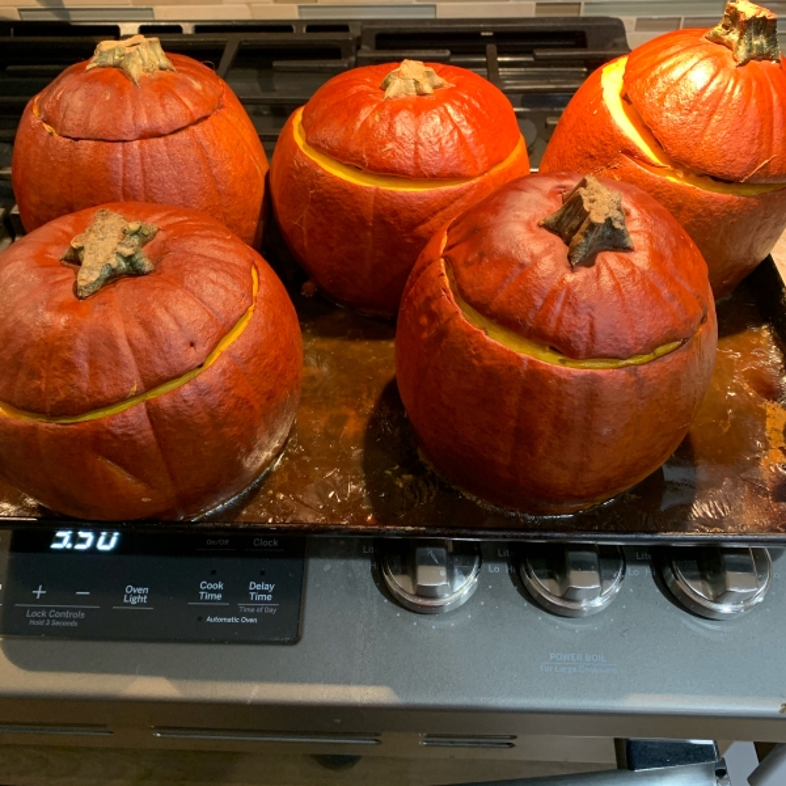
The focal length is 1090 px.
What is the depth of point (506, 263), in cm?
53.3
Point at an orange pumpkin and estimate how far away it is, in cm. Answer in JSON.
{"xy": [556, 342], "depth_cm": 52.5}
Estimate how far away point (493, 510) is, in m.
0.61
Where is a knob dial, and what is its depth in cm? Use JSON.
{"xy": [718, 579], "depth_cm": 59.9}
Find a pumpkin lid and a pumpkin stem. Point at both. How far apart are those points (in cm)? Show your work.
Pumpkin lid: pixel (579, 269), depth ≈ 52.5 cm
Pumpkin stem: pixel (590, 222), depth ≈ 51.2 cm
Gap in the image plane ≈ 2.1 cm
Depth gap = 52.5 - 51.2 = 1.3 cm
Straight-line distance = sqrt(gap in the image plane^2 + depth gap^2) = sqrt(2.1^2 + 1.3^2) = 2.5 cm
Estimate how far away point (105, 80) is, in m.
0.64
